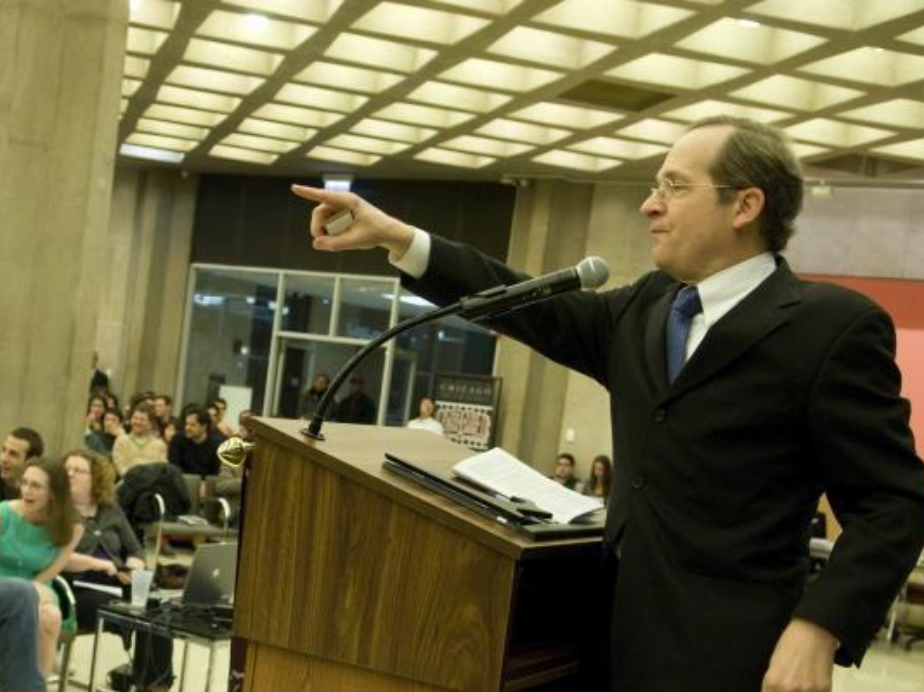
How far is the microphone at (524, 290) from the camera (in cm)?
195.3
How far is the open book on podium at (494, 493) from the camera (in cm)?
205.3
